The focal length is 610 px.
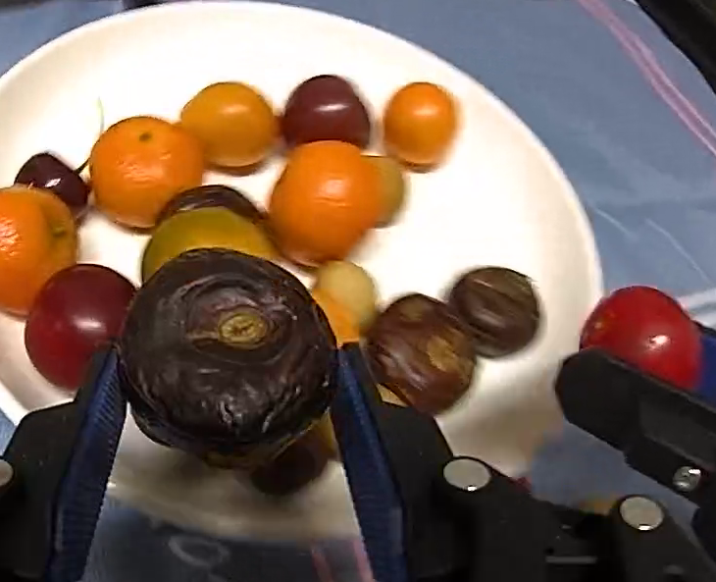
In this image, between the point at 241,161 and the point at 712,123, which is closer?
the point at 241,161

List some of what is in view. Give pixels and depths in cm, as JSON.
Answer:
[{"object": "white plate", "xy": [509, 193], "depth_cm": 27.0}, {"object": "dark brown wrinkled fruit", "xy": [230, 356], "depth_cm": 10.6}]

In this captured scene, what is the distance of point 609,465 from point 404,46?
0.219 metres

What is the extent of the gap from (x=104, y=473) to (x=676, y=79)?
480 mm

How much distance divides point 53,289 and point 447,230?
0.168 metres

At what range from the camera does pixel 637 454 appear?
10.7cm

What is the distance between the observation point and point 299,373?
11.0 cm

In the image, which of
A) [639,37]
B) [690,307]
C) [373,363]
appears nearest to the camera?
[373,363]

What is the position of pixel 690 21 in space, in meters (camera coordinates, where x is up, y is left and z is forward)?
(0.460, -0.651, 0.926)

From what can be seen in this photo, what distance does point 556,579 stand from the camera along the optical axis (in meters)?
0.076

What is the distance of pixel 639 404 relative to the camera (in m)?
0.112

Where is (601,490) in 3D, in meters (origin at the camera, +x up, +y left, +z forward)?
(-0.078, -0.097, 0.213)

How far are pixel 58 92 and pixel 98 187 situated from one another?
66 mm

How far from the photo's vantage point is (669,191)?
0.336 metres

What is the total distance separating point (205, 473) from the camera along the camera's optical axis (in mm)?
163

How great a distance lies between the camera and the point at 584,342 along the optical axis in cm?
13.5

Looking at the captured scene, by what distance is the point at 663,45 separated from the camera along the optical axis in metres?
0.443

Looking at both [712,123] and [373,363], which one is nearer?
[373,363]
